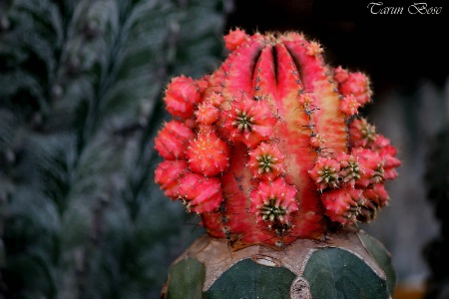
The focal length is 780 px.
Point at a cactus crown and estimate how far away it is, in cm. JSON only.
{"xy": [272, 145], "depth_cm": 20.4}
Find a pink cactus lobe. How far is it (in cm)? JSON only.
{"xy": [248, 122], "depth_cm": 20.2}
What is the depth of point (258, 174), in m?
0.20
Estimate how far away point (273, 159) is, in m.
0.20
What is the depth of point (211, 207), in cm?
20.9
